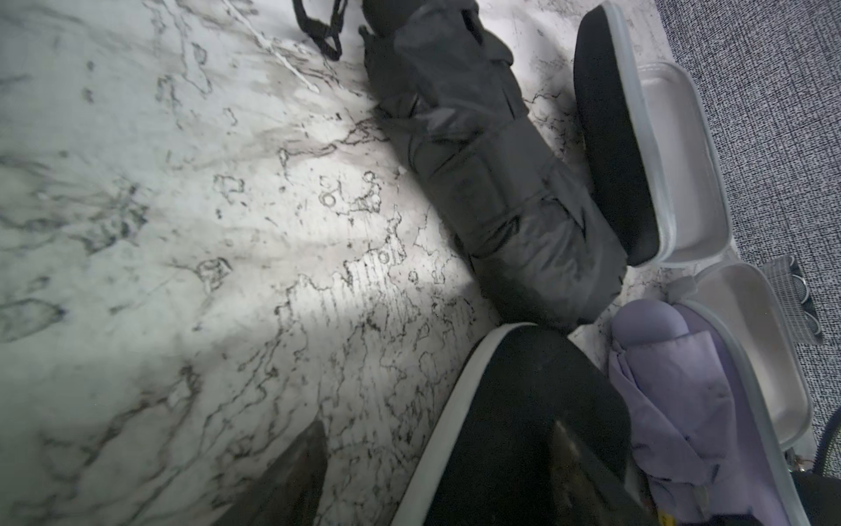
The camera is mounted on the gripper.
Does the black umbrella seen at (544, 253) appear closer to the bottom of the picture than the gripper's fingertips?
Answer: No
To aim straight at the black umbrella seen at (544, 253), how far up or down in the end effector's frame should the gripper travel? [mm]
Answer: Up: 41 mm
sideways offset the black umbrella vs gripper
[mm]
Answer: Right: 45 mm
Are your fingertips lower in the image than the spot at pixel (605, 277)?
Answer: Yes
